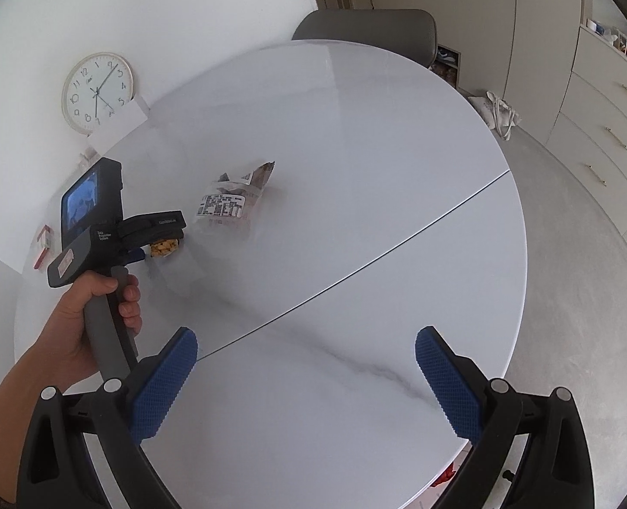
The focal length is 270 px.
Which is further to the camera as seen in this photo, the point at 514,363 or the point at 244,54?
the point at 514,363

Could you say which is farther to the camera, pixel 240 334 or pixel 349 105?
pixel 349 105

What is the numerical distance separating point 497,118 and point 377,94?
1481 mm

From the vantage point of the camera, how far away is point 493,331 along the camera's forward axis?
19.7cm

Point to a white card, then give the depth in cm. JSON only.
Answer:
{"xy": [118, 122], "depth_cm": 52.9}

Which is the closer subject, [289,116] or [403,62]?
[289,116]

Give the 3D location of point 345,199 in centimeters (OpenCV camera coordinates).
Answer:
(3.6, -6.2, 29.5)

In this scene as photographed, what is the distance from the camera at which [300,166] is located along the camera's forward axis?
33.5 centimetres

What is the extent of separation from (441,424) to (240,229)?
0.963ft

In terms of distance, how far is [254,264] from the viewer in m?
0.280

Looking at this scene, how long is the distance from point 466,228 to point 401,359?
0.494 feet

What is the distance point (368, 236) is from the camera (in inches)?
10.56

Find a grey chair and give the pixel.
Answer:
(367,25)

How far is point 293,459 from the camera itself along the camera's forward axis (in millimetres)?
182

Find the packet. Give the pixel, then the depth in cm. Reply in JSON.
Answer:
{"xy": [164, 247], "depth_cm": 30.3}

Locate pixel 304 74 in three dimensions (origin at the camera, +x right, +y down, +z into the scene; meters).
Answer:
(-0.017, -0.383, 0.474)

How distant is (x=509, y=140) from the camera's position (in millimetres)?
1211

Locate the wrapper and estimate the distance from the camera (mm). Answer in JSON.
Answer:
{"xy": [229, 204], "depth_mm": 277}

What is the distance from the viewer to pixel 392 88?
39.0 cm

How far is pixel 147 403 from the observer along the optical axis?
6.3 cm

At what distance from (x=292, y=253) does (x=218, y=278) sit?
3.44 inches

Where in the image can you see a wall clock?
(97, 94)
